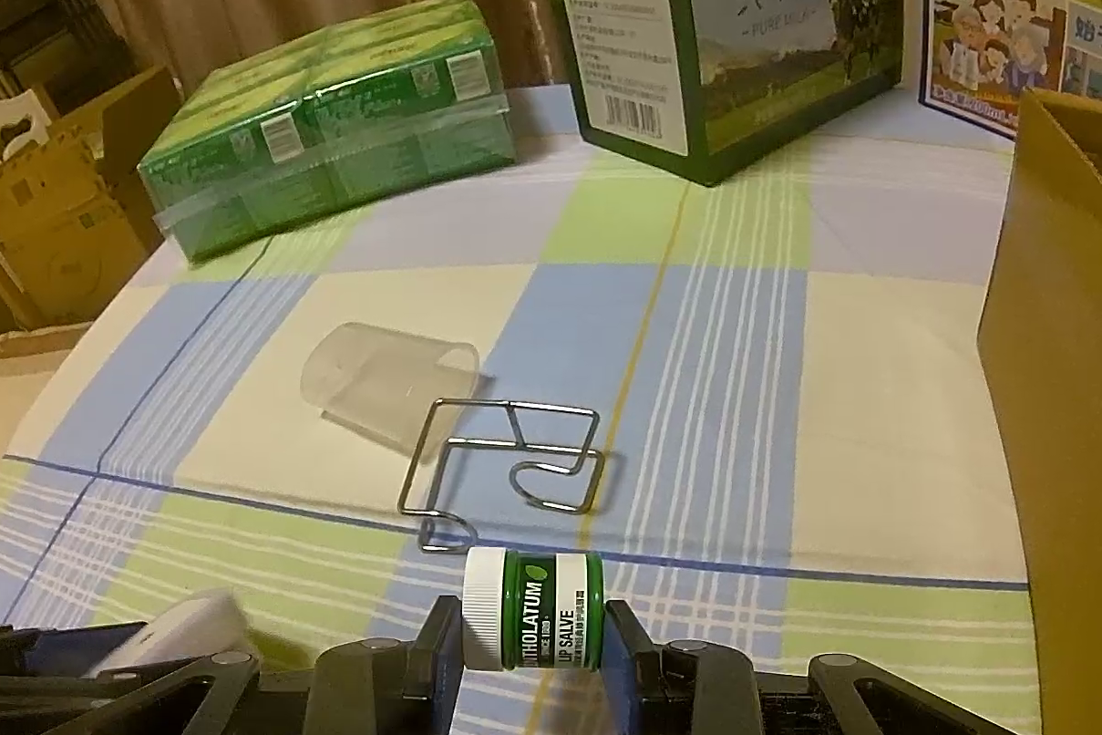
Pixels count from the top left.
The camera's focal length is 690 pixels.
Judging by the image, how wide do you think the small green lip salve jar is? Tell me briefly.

Around 3 centimetres across.

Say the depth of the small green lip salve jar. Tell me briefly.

Approximately 14 centimetres.

